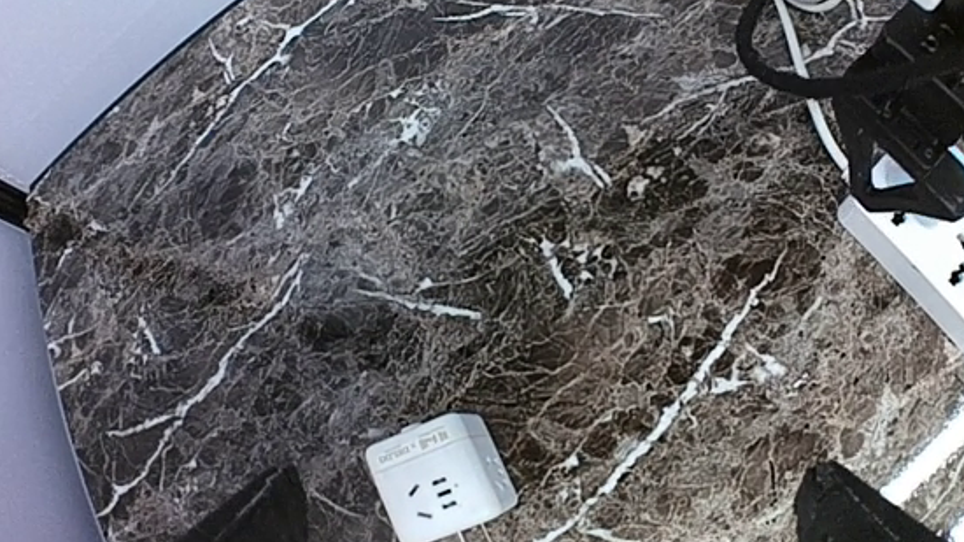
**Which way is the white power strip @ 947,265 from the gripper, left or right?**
right

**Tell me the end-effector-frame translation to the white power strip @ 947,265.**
right by 22.4 cm, down by 6.8 cm, forward by 18.3 cm

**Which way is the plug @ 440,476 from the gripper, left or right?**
left

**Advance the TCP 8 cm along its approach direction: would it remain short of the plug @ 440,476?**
yes

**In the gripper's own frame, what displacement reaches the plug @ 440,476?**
left by 5.4 cm, down by 14.8 cm, forward by 12.5 cm

